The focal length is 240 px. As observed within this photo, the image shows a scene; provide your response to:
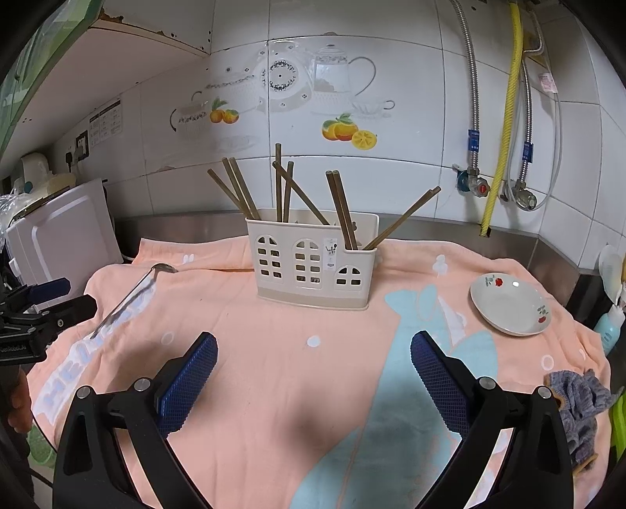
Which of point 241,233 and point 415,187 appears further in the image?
point 241,233

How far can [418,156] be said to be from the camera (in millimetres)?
385

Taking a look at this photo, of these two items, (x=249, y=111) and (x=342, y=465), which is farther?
(x=249, y=111)

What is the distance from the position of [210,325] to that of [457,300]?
436mm

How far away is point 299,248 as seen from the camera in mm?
342

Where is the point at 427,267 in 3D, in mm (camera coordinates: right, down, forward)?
(234, 1, 453)

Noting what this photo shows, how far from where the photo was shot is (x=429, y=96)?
321 millimetres

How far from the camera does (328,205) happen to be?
46.0 centimetres

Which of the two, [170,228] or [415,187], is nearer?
[415,187]

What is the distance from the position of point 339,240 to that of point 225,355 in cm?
22.2

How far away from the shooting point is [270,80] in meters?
0.34

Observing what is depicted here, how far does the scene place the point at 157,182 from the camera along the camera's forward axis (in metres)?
0.47

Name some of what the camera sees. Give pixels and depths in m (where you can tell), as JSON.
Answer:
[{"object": "grey cloth", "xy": [579, 407]}, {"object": "white saucer", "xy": [510, 305], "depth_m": 0.343}]

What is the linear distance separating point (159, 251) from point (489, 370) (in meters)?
0.71

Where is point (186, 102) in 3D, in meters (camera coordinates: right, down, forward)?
(-0.265, -0.345, 0.368)

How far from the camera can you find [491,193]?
14.84 inches

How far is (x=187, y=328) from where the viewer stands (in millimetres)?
338

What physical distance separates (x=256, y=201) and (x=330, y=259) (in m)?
0.23
